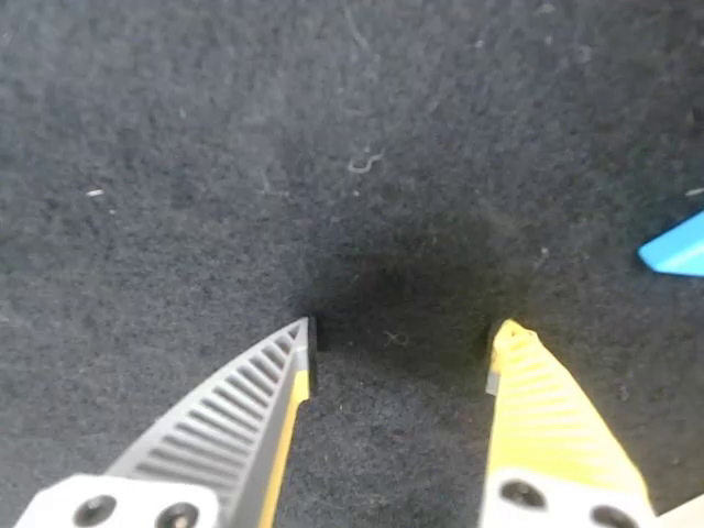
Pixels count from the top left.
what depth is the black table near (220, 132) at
3 in
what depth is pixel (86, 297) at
4 in
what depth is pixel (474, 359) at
5 in
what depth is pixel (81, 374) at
5 in
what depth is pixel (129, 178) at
4 in
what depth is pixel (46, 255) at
4 in
